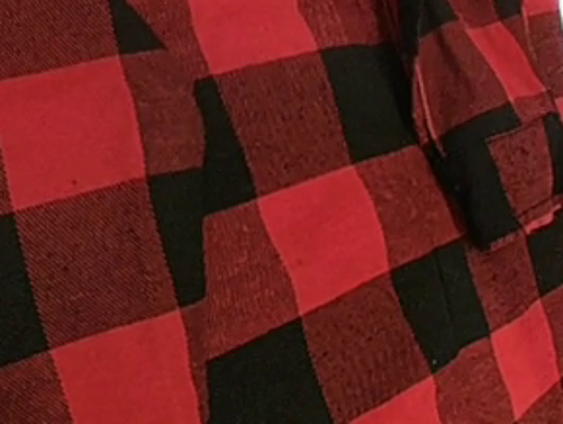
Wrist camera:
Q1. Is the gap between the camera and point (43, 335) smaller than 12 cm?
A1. nope

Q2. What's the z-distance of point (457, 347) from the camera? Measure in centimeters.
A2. 23.3 cm

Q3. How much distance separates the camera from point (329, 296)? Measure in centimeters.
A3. 21.0 cm

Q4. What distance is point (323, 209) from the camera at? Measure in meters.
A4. 0.214 m

